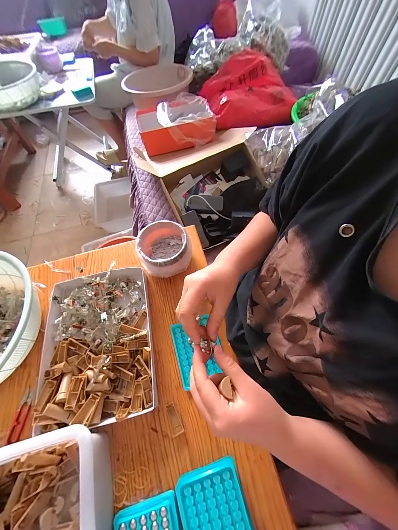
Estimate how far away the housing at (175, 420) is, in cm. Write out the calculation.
Edge pixels: (171, 403), (179, 435)
Physical size ~ 6.3 cm
Size in pixels = sqrt((179 - 171)**2 + (435 - 403)**2) = 33 px
Focal length ~ 200 px
Depth = focal length * physical size / size in pixels = 200 * 6.3 / 33 = 38.2 cm
